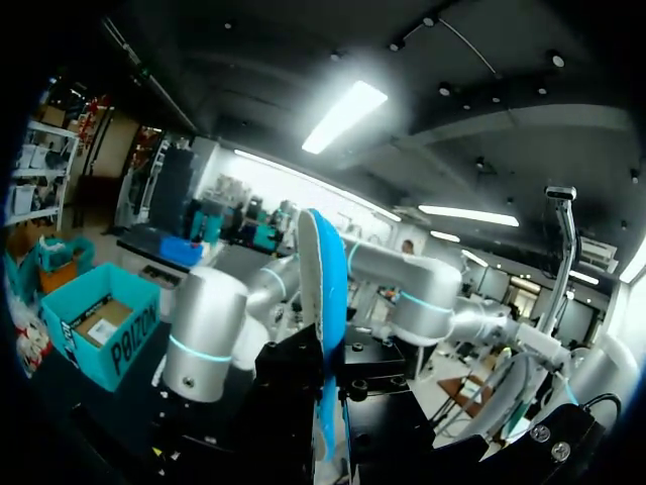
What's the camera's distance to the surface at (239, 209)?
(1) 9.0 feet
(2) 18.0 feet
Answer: 2
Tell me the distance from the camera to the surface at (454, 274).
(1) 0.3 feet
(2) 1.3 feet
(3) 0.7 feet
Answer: 2
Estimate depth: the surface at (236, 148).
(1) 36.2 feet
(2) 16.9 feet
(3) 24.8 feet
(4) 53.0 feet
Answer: 2
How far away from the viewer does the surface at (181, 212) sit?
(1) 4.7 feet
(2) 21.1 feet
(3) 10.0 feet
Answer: 1
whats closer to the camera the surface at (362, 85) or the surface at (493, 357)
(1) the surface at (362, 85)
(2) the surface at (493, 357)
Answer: 1
